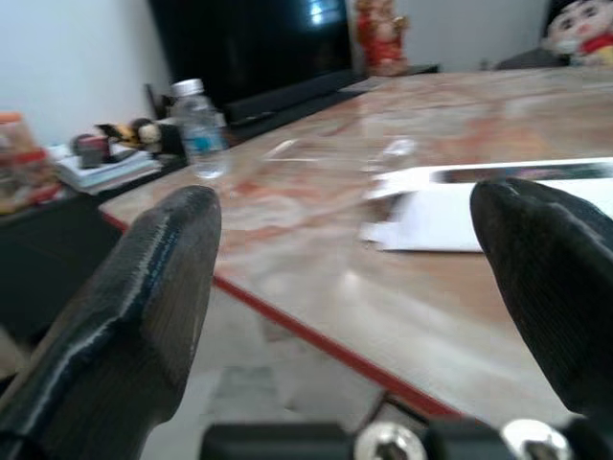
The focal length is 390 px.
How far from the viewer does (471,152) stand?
0.471 m

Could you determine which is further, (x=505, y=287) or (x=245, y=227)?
(x=245, y=227)

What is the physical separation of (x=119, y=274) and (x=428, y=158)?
0.464 metres

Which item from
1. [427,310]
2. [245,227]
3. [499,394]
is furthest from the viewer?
[245,227]

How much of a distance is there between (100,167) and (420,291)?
1.121 metres

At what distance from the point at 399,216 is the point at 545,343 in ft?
0.867

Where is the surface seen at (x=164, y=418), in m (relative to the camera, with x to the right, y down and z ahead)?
(-0.025, 0.035, 0.069)

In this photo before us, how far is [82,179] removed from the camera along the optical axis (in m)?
1.084

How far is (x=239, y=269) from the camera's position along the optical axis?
33.1 centimetres

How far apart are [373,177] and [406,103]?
37.5cm

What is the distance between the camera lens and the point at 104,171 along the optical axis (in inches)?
43.85

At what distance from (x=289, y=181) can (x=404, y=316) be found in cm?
28.2

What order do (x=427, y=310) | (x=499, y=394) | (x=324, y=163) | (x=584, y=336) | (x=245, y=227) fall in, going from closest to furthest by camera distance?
(x=584, y=336) → (x=499, y=394) → (x=427, y=310) → (x=245, y=227) → (x=324, y=163)

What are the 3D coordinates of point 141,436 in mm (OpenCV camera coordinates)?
(-27, 36, 65)

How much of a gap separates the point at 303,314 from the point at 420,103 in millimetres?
602

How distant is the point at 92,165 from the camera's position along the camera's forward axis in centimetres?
114.2

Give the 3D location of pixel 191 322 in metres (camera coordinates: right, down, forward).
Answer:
(-0.021, 0.019, 0.074)

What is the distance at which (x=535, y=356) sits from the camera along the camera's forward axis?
0.252 feet

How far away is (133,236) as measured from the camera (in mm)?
68

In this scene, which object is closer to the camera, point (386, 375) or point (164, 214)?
point (164, 214)

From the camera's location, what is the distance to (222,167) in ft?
1.883

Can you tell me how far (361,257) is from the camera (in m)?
0.314

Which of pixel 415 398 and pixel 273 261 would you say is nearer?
pixel 415 398
